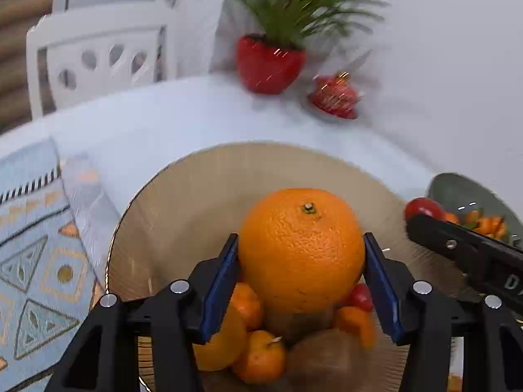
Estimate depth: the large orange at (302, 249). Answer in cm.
8.9 cm.
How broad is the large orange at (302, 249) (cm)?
It's about 5.1 cm across.
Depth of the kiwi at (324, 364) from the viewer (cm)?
About 11.7 cm from the camera.
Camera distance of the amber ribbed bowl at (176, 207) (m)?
0.190 m from the camera.
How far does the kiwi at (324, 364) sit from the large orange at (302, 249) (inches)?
Straight line: 3.5 in.
